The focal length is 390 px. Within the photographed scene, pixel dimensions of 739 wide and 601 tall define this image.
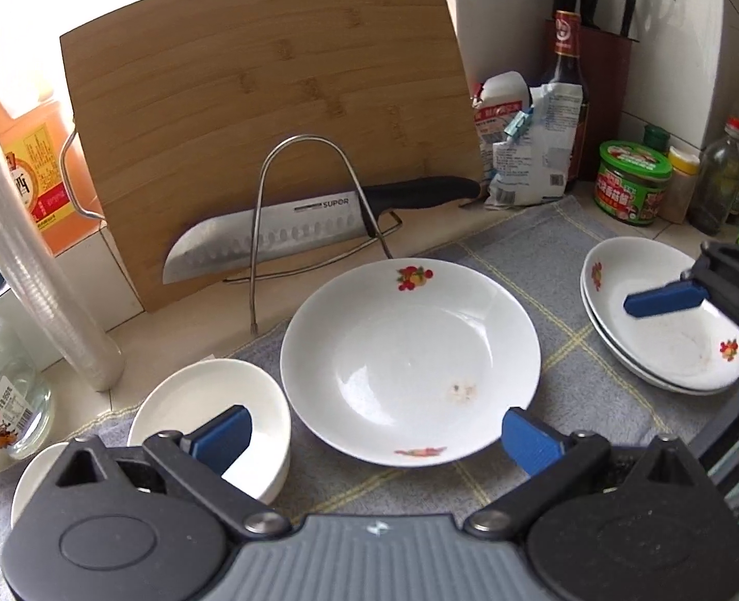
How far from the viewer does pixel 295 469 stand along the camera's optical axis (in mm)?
232

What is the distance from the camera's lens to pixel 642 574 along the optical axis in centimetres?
3.5

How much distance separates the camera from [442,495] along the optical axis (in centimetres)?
21.2

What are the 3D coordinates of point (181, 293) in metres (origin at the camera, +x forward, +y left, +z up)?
(0.285, 0.152, 0.007)

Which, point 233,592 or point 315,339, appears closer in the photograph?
point 233,592

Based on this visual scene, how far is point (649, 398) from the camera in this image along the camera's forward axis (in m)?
0.233

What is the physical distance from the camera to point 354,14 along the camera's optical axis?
268 mm

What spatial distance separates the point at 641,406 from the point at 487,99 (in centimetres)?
36.7

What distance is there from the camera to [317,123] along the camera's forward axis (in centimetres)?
29.0

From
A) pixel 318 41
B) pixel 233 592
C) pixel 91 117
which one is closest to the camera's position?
pixel 233 592

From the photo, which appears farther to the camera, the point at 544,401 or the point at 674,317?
the point at 674,317

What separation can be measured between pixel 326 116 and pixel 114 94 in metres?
0.175

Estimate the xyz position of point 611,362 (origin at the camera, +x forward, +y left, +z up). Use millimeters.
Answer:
(264, -196, -49)

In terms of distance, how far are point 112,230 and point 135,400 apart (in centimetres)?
14.6

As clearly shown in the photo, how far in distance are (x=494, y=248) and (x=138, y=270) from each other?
0.330m

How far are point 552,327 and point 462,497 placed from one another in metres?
0.165

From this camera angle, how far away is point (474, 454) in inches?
9.01

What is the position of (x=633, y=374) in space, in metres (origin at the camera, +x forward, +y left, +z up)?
(0.252, -0.213, -0.057)

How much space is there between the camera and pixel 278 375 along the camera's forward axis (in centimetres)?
28.6

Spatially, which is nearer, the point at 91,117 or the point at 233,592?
the point at 233,592

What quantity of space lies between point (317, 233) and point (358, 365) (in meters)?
0.115

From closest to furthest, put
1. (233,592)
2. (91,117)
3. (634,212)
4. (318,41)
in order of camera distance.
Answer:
(233,592)
(91,117)
(318,41)
(634,212)

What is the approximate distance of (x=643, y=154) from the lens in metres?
0.377
